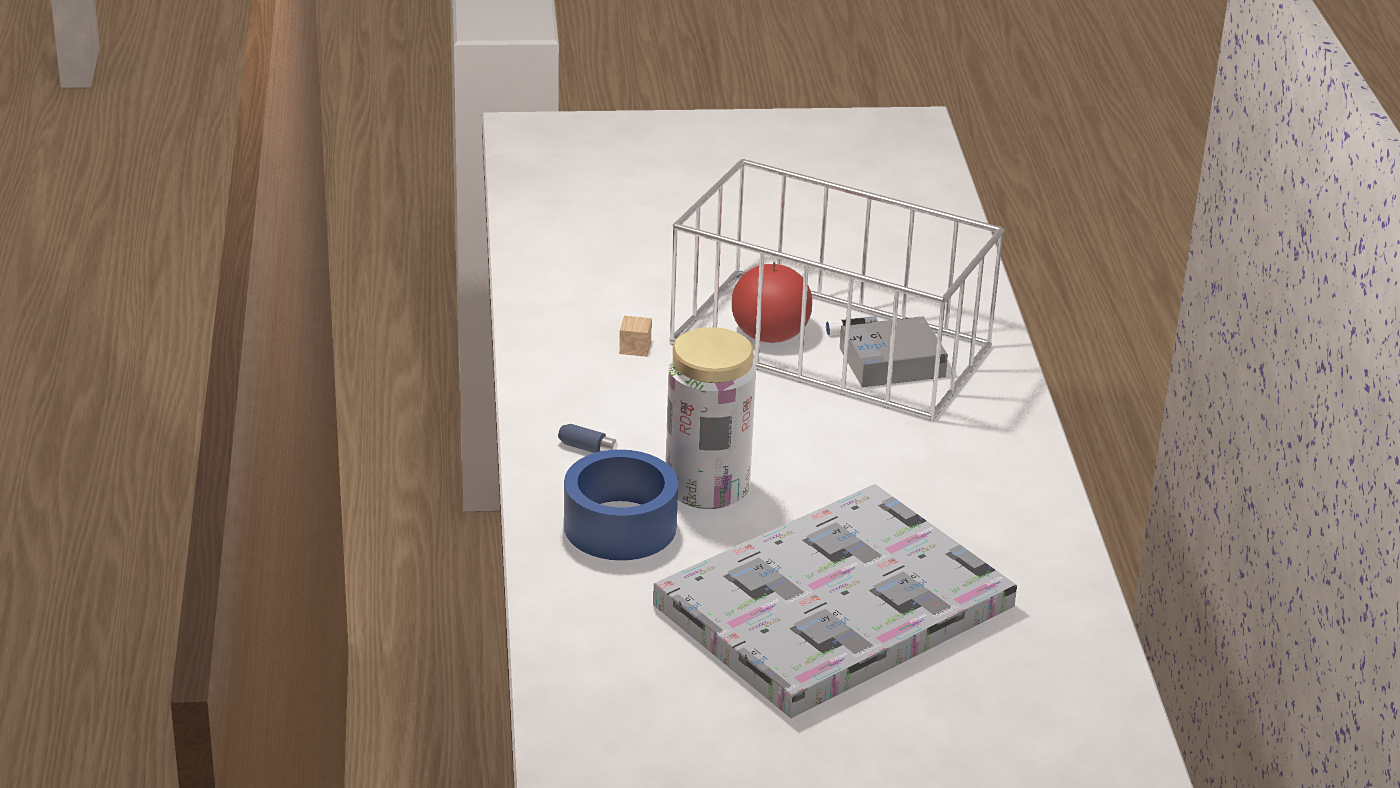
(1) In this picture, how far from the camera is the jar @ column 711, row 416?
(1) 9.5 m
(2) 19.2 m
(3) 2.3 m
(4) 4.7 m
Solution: 3
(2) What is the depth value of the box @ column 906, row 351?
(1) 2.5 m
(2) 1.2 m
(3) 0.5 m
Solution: 1
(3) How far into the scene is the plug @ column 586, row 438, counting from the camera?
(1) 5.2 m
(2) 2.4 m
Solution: 2
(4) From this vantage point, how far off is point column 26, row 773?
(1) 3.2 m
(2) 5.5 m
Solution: 1
